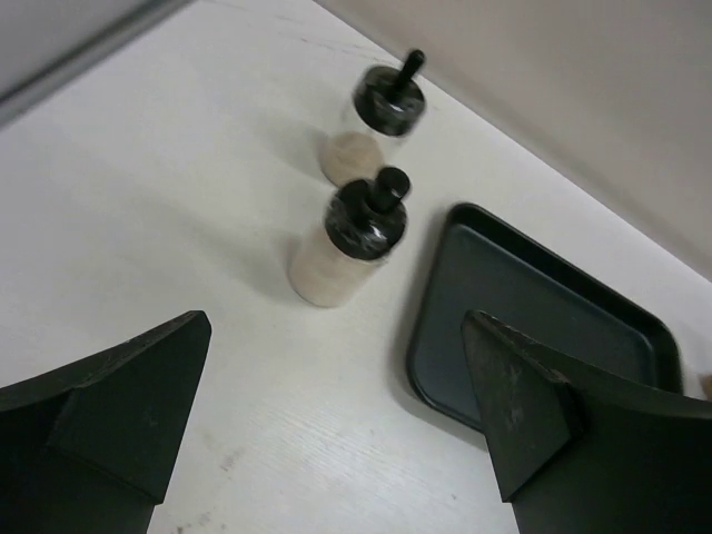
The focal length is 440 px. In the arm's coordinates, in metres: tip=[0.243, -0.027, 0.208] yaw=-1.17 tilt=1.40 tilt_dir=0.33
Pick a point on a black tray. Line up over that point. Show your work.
Black tray: pixel (491, 269)
Spot straight below the gripper: (228, 421)
Error right in the picture ≈ 0.261 m
Error up in the picture ≈ 0.178 m
Picture right, in the arm's axes = (cos(yaw), sin(yaw)) = (cos(-1.17), sin(-1.17)) = (0.390, -0.921)
Picture up, in the arm's axes = (-sin(yaw), cos(yaw)) = (0.921, 0.390)
Move = error right * picture right + error up * picture up = 0.261 * (0.390, -0.921) + 0.178 * (0.921, 0.390) = (0.266, -0.171) m
New position = tip + move = (0.243, -0.027) + (0.266, -0.171) = (0.509, -0.198) m
Length of the move = sqrt(0.266^2 + (-0.171)^2) = 0.316 m
Lined up before the move (within 0.02 m)? 0.316 >= 0.02, so no
